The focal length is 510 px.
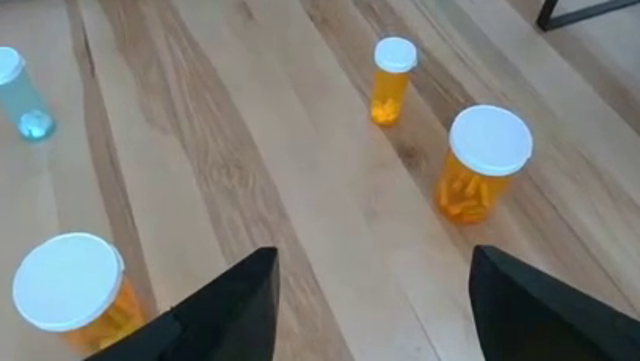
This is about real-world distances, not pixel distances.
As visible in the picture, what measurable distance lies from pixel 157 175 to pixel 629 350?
315 millimetres

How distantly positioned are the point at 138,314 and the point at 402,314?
14.5 centimetres

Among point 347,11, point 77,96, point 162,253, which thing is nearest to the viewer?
point 162,253

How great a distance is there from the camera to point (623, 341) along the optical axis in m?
0.064

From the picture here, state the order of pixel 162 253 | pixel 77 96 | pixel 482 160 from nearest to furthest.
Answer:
pixel 482 160, pixel 162 253, pixel 77 96

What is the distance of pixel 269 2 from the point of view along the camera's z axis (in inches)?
17.59

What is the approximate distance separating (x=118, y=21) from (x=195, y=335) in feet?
1.381

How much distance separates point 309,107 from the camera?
377mm

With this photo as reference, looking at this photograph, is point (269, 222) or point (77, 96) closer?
point (269, 222)

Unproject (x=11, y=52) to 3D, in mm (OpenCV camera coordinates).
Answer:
(-190, -79, 313)

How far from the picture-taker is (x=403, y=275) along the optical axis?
302 mm

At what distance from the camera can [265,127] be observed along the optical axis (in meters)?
0.364

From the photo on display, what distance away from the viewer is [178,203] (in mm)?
327

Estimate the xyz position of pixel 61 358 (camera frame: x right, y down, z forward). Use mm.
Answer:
(-137, 95, 271)

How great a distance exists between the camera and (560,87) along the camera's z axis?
0.396 meters

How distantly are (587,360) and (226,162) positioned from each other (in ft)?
0.986

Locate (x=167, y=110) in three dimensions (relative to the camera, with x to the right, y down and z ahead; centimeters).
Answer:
(-11.1, -5.1, 37.2)

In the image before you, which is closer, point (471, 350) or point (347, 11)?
point (471, 350)

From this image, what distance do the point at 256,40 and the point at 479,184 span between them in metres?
0.227

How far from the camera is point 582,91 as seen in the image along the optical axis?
0.395m

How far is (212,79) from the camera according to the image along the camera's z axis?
1.283 ft

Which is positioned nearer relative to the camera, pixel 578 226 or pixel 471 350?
pixel 471 350

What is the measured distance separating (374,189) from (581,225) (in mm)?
136
